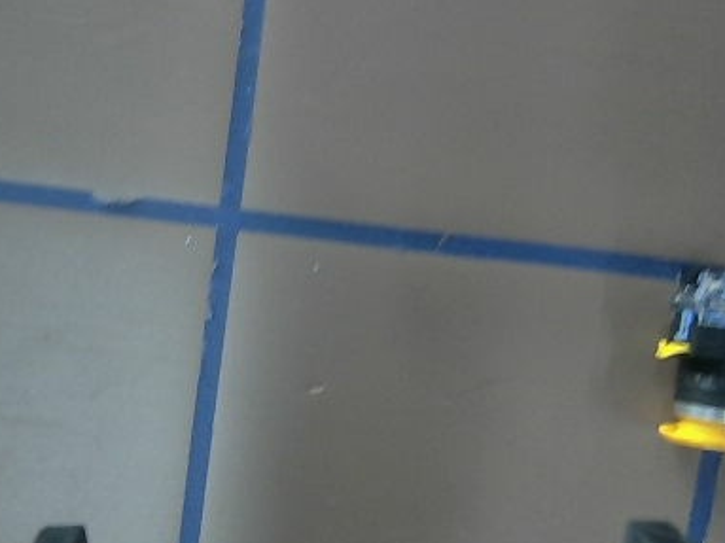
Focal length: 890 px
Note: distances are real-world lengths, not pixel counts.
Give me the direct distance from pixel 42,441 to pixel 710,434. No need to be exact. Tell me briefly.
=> It comes to 30 centimeters.
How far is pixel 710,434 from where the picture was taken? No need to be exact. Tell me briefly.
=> Roughly 39 centimeters from the viewpoint.
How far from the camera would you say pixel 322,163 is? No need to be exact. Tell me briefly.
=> It's roughly 41 centimeters from the lens.
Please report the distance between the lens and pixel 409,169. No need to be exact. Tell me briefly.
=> Roughly 41 centimeters from the viewpoint.
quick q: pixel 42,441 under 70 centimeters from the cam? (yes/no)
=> Yes
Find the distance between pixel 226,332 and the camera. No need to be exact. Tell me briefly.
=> It's 41 centimeters away.
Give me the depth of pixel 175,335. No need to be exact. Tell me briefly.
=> It's roughly 41 centimeters from the lens.
